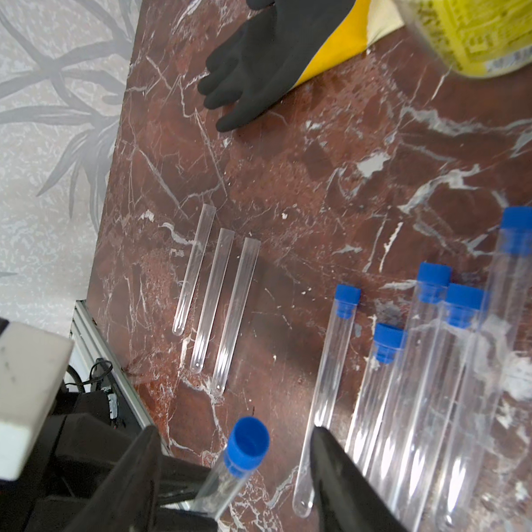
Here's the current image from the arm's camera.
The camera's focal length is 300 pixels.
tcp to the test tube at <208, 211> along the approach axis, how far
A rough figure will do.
roughly 0.26 m

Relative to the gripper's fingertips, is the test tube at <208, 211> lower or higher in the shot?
higher

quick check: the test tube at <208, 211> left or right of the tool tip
left

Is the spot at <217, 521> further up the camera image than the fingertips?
no

